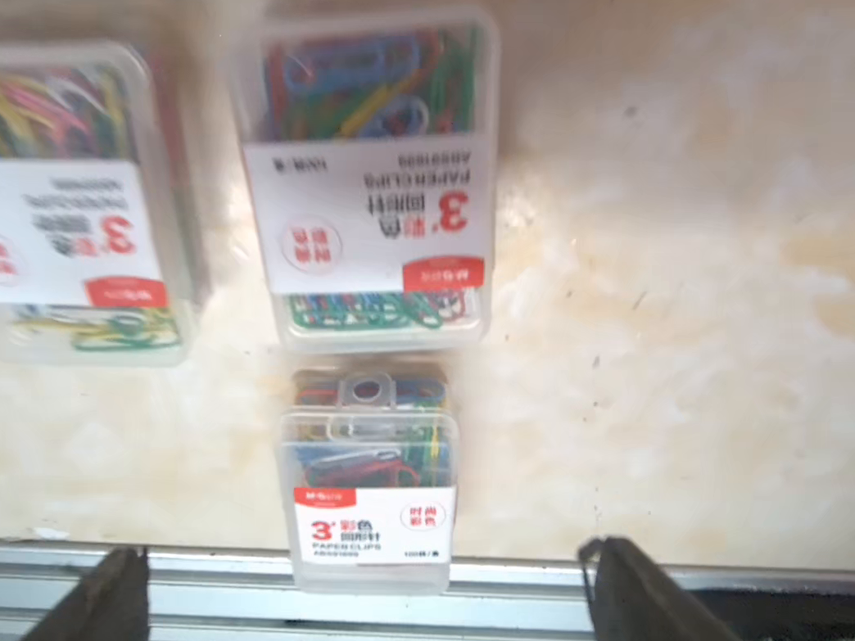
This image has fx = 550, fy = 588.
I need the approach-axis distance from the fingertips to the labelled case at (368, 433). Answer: 5.9 cm
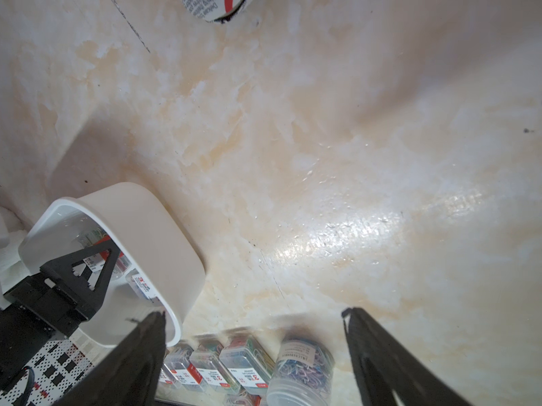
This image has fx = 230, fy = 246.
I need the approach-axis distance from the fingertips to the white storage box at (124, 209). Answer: 11.7 cm
